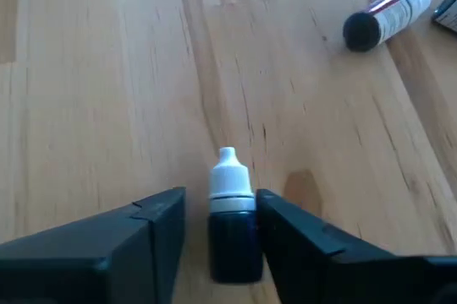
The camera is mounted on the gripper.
To move the black-capped tube farther from the frame's centre, would a left or right pan of the camera help? left
Reading the scene left to right like a line of text, which comes first, the white cap at (229,179) or the black-capped tube? the white cap
